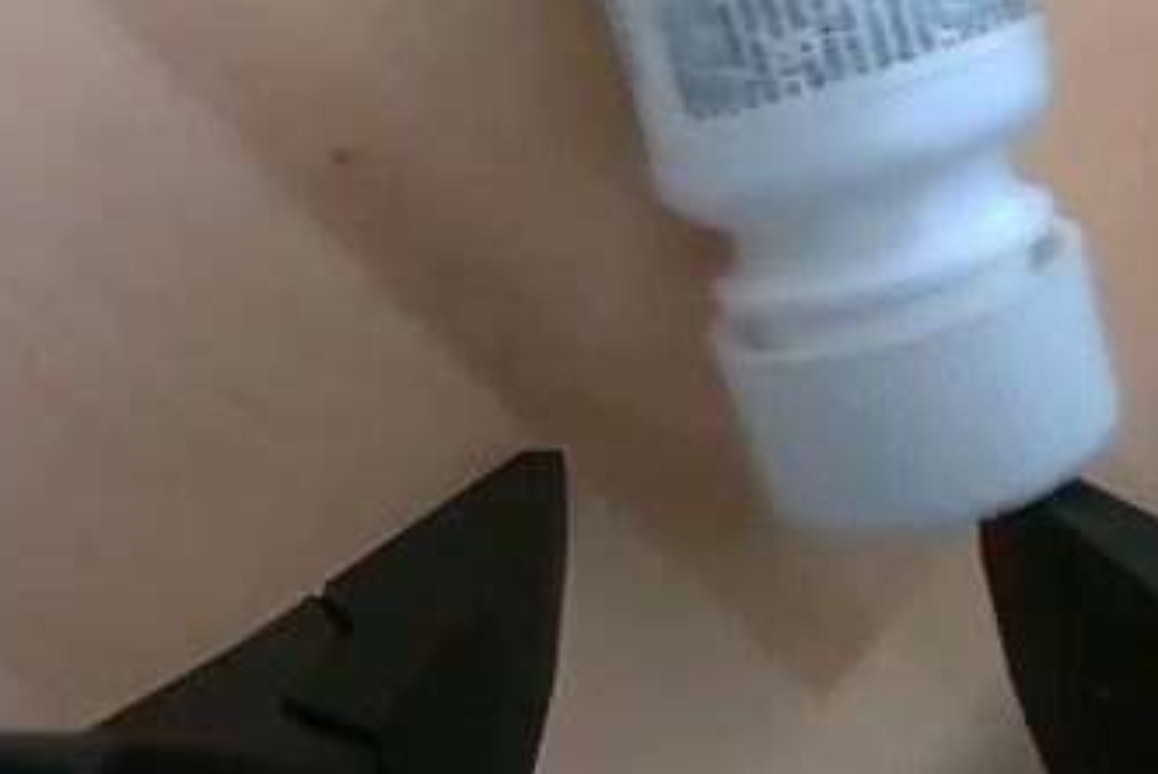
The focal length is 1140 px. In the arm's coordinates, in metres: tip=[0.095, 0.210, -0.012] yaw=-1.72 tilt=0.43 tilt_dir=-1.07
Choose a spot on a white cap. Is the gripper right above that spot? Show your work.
White cap: at (925, 429)
Spot straight below the gripper: (798, 490)
Offset right in the picture ≈ 0.000 m
Offset up in the picture ≈ 0.010 m
Picture right, in the arm's axes = (cos(yaw), sin(yaw)) = (cos(-1.72), sin(-1.72)) = (-0.149, -0.989)
Picture up, in the arm's axes = (-sin(yaw), cos(yaw)) = (0.989, -0.149)
Move = offset right * picture right + offset up * picture up = 0.000 * (-0.149, -0.989) + 0.010 * (0.989, -0.149) = (0.010, -0.001) m
Target = tip + move = (0.095, 0.210) + (0.010, -0.001) = (0.105, 0.209) m
Length of the move = sqrt(0.010^2 + (-0.001)^2) = 0.010 m
Lined up (within 0.02 m)? 0.010 < 0.02, so yes
